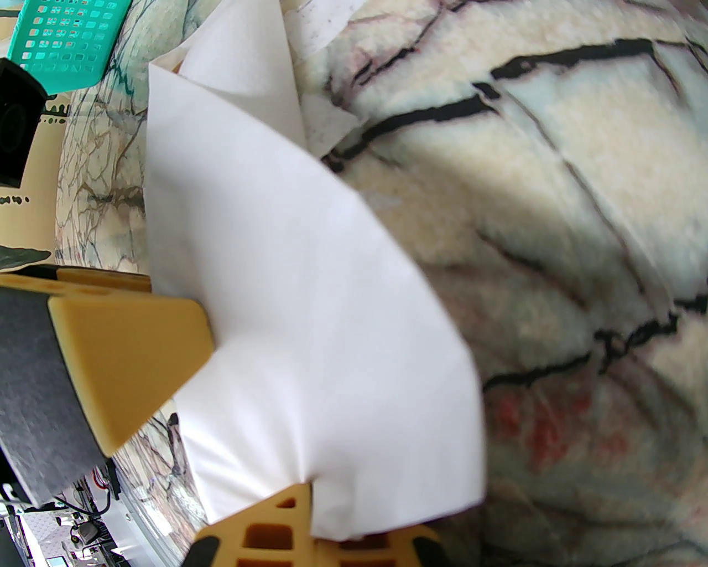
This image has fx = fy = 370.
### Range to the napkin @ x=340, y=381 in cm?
about 7.6 centimetres

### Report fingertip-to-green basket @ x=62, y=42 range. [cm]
about 34.6 centimetres

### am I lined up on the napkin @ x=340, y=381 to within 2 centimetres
nope

